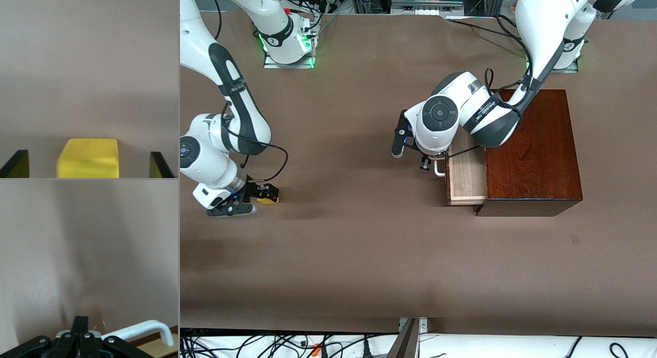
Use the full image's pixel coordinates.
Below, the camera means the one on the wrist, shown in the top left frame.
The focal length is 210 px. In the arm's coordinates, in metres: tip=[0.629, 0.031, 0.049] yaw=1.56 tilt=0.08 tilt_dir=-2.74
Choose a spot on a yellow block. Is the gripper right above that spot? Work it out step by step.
Yellow block: at (88, 172)
Where the gripper would land: (91, 154)
Error right in the image ≈ -0.002 m
Error up in the image ≈ -0.012 m
Image right, in the arm's axes = (cos(yaw), sin(yaw)) = (cos(1.56), sin(1.56)) = (0.011, 1.000)
Image up, in the arm's axes = (-sin(yaw), cos(yaw)) = (-1.000, 0.011)
Move = error right × image right + error up × image up = -0.002 × (0.011, 1.000) + (-0.012) × (-1.000, 0.011) = (0.012, -0.002) m
Target = tip + move = (0.629, 0.031) + (0.012, -0.002) = (0.641, 0.029) m
Length of the move = √(0.012² + (-0.002)²) = 0.012 m
Lined up (within 0.02 m)? 0.012 < 0.02, so yes
